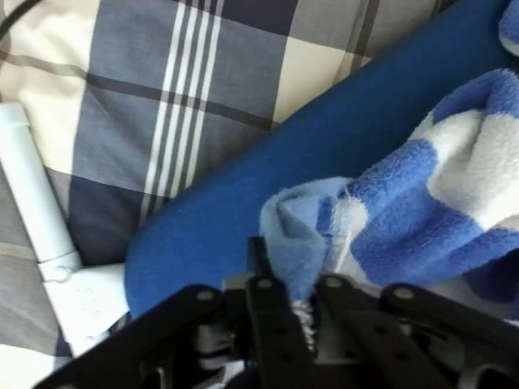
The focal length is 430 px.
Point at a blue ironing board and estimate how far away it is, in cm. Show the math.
Location: (353, 124)
Edge pixels: (125, 265), (504, 51)
Apparent size = sqrt((504 - 125)^2 + (265 - 51)^2) = 435 px
Actual size: about 35.4 cm
Depth = focal length * actual size / apparent size = 430 * 35.4 / 435 = 35.0 cm
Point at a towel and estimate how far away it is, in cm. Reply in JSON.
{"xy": [457, 204], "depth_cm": 19.4}
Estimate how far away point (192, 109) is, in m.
0.357
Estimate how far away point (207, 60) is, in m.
0.358
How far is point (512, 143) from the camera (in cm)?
18.5
